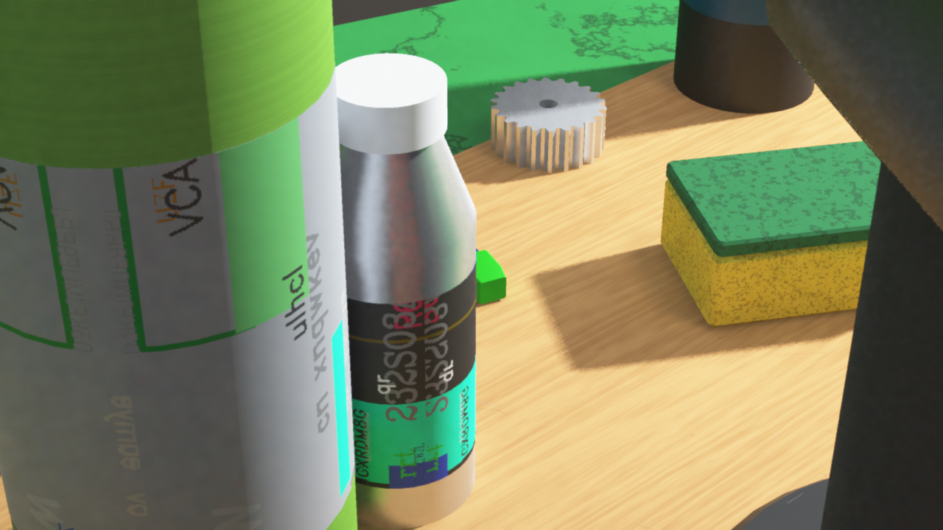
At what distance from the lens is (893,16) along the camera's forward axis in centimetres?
26.8

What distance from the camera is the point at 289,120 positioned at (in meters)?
0.329

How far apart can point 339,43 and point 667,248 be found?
221mm

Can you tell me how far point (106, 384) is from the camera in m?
0.342

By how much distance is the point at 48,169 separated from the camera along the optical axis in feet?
1.031

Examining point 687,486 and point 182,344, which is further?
point 687,486

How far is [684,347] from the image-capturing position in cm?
52.6

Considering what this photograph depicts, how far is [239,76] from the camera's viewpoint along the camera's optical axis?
1.029 ft

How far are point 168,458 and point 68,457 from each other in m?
0.023

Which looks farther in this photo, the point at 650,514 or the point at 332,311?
the point at 650,514

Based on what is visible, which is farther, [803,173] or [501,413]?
[803,173]

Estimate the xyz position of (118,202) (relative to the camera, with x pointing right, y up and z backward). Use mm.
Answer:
(-70, 12, -317)

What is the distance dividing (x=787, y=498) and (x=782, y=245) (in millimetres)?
128

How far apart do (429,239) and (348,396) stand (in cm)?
4.5

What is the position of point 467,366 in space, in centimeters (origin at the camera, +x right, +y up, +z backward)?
(-0.1, -2.8, -43.7)

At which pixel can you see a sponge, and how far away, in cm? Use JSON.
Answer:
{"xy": [771, 230], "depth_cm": 52.2}

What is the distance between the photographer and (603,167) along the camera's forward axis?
0.626 metres

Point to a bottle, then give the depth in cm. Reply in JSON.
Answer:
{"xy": [407, 292], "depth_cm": 40.9}

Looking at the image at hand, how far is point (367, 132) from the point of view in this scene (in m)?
0.393
